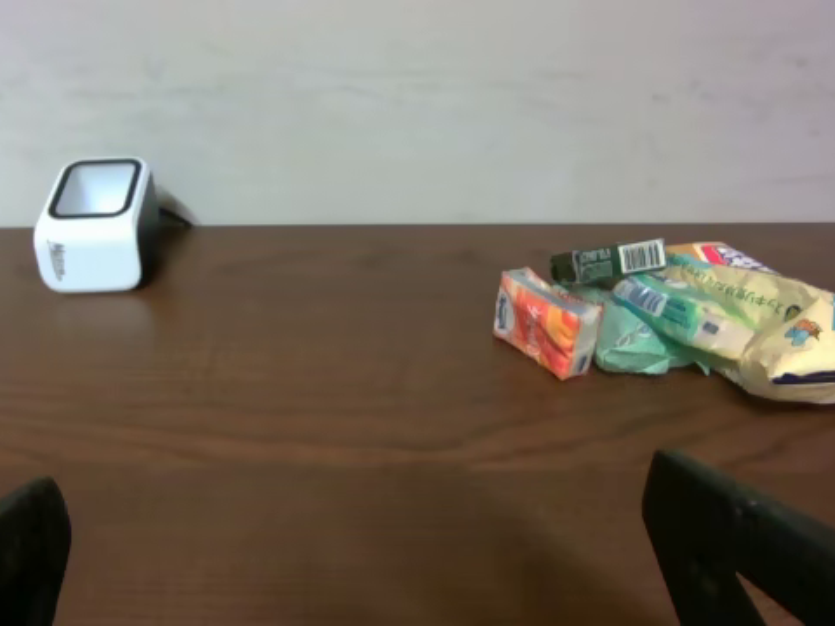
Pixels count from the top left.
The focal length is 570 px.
the small dark box at pixel (x=607, y=263) offset from the jaw tips along pointing direction: 299 mm.
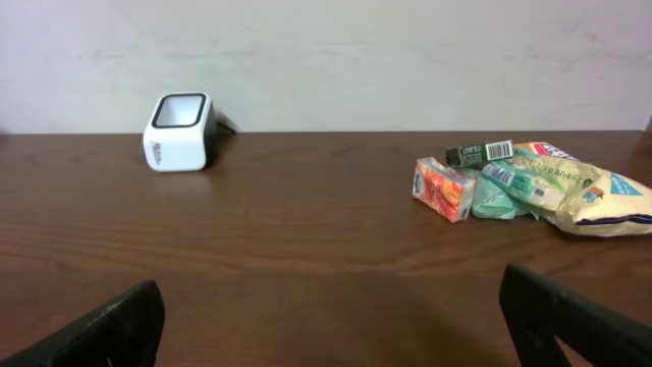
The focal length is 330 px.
the yellow bag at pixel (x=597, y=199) offset from the jaw tips along pointing direction: 203 mm.
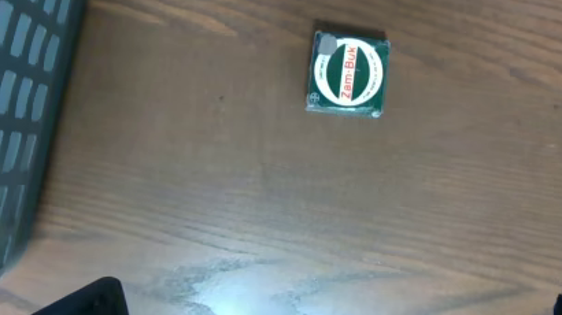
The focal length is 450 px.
the green box at pixel (x=348, y=74) offset from the jaw tips along pointing direction: 281 mm.
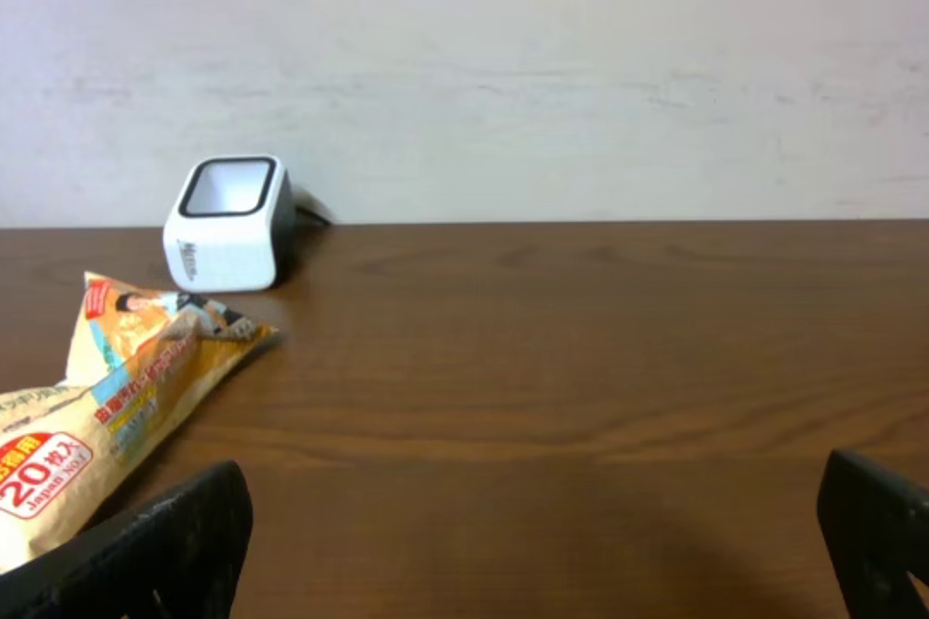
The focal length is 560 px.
the orange-and-white snack bag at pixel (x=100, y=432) offset from the jaw tips along pointing direction: 150 mm.
